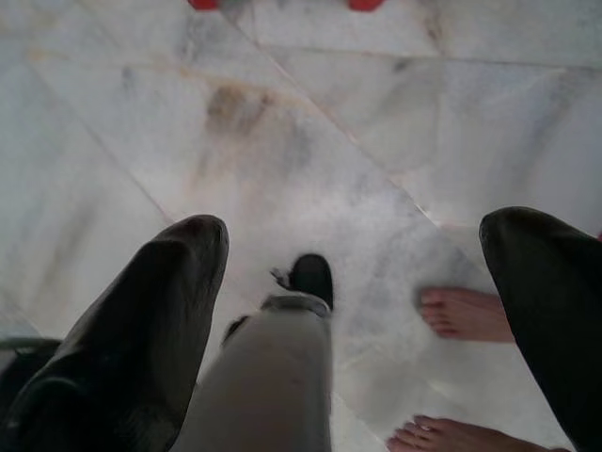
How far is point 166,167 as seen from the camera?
26.76 inches

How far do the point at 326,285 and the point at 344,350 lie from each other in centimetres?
11.8

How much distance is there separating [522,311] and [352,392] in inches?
24.61

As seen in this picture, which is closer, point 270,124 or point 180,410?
point 180,410

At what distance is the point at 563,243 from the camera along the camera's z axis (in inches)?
2.92

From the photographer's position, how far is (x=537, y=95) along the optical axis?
0.62 metres

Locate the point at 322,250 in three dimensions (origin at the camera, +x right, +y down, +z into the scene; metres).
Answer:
(0.035, 0.049, 0.652)

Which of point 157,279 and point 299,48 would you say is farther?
point 299,48

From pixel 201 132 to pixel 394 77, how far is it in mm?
345

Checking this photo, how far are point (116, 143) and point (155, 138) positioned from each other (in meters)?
0.08

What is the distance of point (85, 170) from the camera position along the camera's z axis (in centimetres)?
69.4

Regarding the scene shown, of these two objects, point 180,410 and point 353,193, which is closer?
point 180,410

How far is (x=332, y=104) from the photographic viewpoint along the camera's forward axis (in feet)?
2.13

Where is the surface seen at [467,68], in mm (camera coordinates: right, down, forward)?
(277, -256, 630)

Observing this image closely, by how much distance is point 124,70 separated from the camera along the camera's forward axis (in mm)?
688

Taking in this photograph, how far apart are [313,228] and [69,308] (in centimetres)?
46.7

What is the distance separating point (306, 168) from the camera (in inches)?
25.78

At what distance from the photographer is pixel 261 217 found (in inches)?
26.07

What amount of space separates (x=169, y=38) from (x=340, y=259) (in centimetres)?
49.7

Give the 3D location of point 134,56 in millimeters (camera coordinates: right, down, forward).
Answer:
(-303, -301, 686)

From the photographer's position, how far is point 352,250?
0.65 meters
